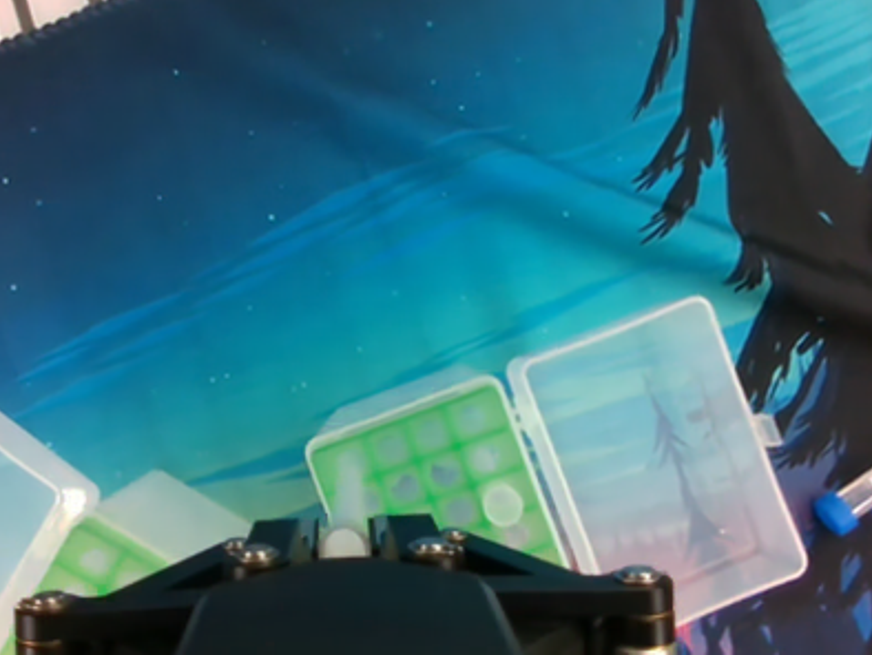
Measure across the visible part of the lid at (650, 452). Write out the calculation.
True span ≈ 15.9 cm
Edges: (607, 331), (708, 612)
Span in the image = √((708 - 607)² + (612 - 331)²) = 299 px
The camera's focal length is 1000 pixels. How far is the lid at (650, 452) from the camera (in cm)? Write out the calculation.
Distance = focal length · true span / span in the image = 1000 · 15.9 / 299 = 53.2 cm
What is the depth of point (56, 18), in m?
0.557
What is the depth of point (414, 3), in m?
0.550
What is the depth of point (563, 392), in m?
0.543
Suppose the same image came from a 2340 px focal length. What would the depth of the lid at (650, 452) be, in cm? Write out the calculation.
Distance = focal length · true span / span in the image = 2340 · 15.9 / 299 = 124.4 cm
